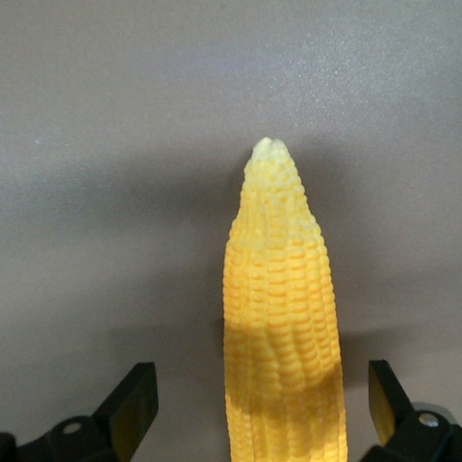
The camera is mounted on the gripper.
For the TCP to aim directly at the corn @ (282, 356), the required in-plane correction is 8 millimeters to the right and 20 millimeters up.
